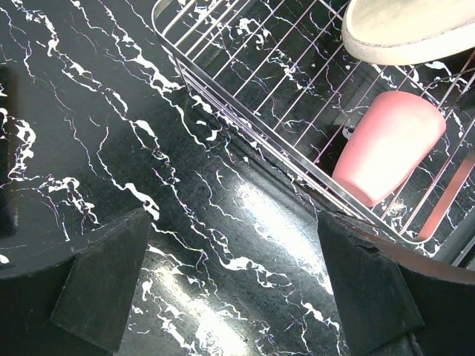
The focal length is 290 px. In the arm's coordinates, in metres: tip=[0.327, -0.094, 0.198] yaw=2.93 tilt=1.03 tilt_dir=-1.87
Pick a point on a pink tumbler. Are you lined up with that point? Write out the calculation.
Pink tumbler: at (401, 125)
Where the gripper would land, going straight down: (211, 222)
Offset right in the picture ≈ 0.174 m
Offset up in the picture ≈ 0.093 m
Picture right, in the arm's axes = (cos(yaw), sin(yaw)) = (cos(2.93), sin(2.93)) = (-0.978, 0.210)
Picture up, in the arm's axes = (-sin(yaw), cos(yaw)) = (-0.210, -0.978)
Move = offset right · picture right + offset up · picture up = 0.174 · (-0.978, 0.210) + 0.093 · (-0.210, -0.978) = (-0.190, -0.054) m
New position = tip + move = (0.327, -0.094) + (-0.190, -0.054) = (0.137, -0.148) m
Distance to move = √((-0.190)² + (-0.054)²) = 0.198 m
Lined up (within 0.02 m)? 0.198 ≥ 0.02, so no
